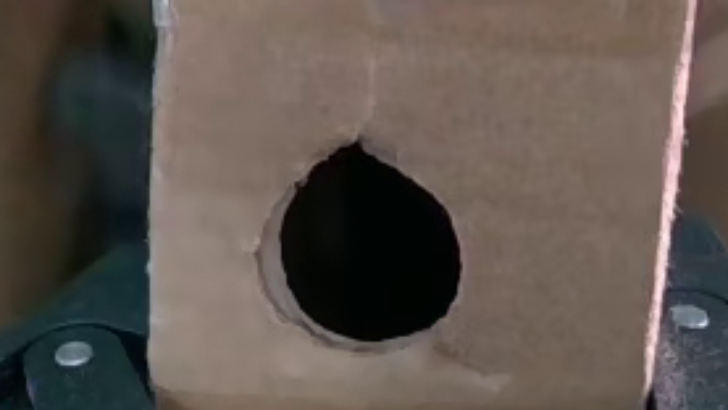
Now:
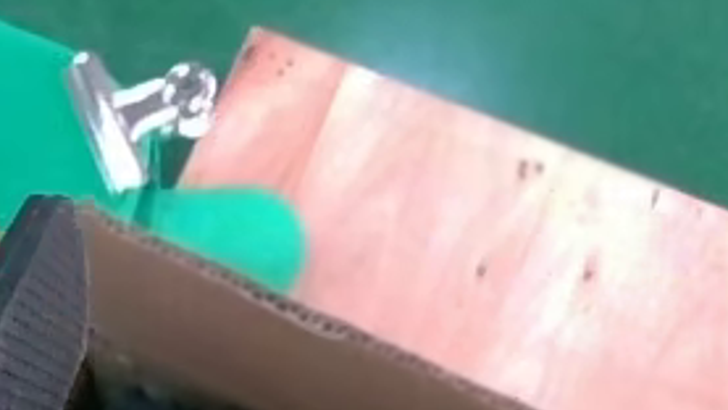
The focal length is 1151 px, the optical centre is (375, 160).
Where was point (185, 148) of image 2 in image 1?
out of view
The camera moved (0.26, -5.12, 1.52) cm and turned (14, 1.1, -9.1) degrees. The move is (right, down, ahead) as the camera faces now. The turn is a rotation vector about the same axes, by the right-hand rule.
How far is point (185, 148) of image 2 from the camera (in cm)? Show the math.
In image 1: out of view, so can't triangulate
Depth by eye ≈ 53.3 cm
